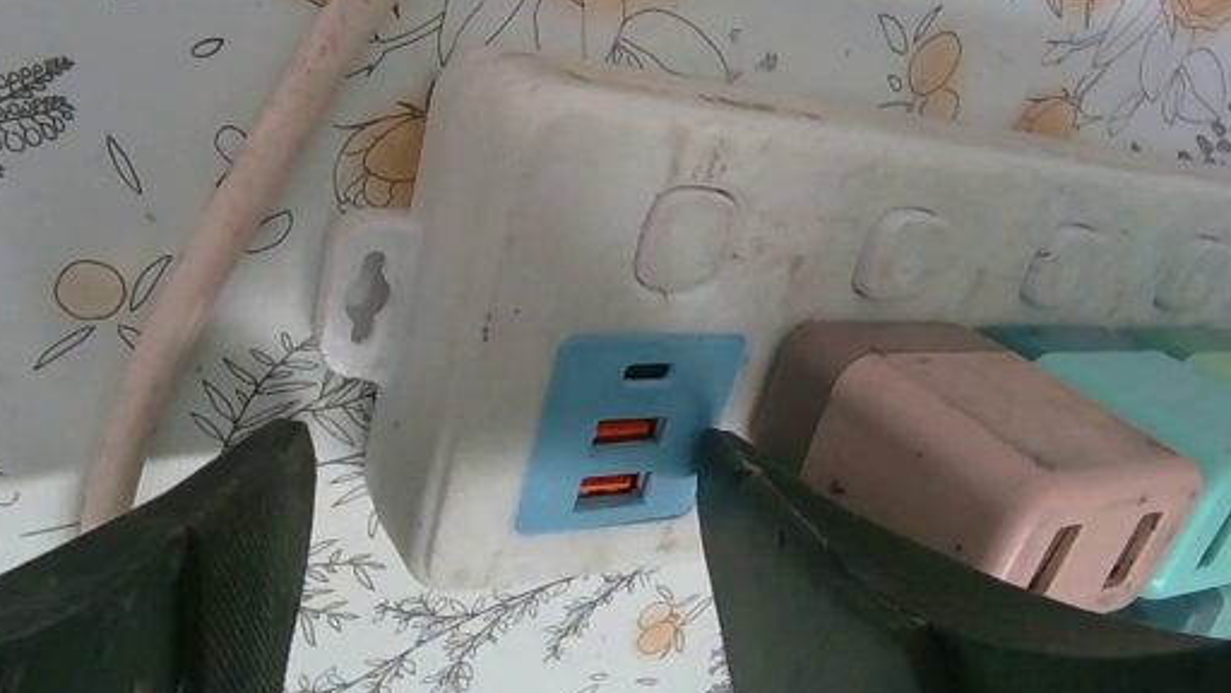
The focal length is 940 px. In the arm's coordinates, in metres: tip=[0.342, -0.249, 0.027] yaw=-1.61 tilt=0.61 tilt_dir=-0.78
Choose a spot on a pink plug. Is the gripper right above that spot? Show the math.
Pink plug: pixel (960, 443)
Where the gripper would land: (501, 442)
Gap right in the image ≈ 0.043 m
Gap up in the image ≈ 0.016 m
Image right, in the arm's axes = (cos(yaw), sin(yaw)) = (cos(-1.61), sin(-1.61)) = (-0.039, -0.999)
Image up, in the arm's axes = (-sin(yaw), cos(yaw)) = (0.999, -0.039)
Move = gap right × image right + gap up × image up = 0.043 × (-0.039, -0.999) + 0.016 × (0.999, -0.039) = (0.014, -0.044) m
Target = tip + move = (0.342, -0.249) + (0.014, -0.044) = (0.356, -0.293) m
Distance to move = √(0.014² + (-0.044)²) = 0.046 m
Lined up (within 0.02 m)? 0.046 ≥ 0.02, so no
